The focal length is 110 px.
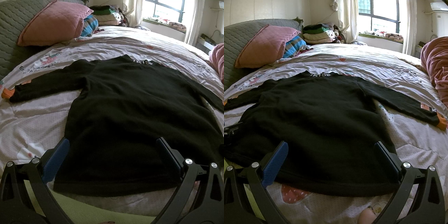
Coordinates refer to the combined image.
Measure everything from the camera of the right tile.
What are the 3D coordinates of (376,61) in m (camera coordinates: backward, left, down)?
(-0.691, -0.309, -0.381)

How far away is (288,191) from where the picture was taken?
12.8 centimetres

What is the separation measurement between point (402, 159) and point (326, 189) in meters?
0.16

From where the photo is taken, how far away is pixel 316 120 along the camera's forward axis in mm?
239

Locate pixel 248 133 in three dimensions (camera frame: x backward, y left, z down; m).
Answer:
(-0.205, 0.232, 0.057)

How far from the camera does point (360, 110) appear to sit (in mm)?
280

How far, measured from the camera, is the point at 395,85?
0.41 metres

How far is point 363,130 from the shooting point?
0.731 feet

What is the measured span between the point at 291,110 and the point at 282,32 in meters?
0.95

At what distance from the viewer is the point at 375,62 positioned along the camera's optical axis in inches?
23.92

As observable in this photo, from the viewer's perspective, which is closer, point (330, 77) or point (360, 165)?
point (360, 165)

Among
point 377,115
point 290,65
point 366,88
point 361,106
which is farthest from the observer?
point 290,65

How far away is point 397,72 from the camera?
0.55 m

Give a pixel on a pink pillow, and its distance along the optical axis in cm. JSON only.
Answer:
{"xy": [266, 44], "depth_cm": 57.3}

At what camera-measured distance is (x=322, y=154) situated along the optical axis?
17.5 cm

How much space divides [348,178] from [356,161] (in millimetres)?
35

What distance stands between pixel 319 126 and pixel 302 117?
0.05 meters

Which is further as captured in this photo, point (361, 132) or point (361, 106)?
point (361, 106)
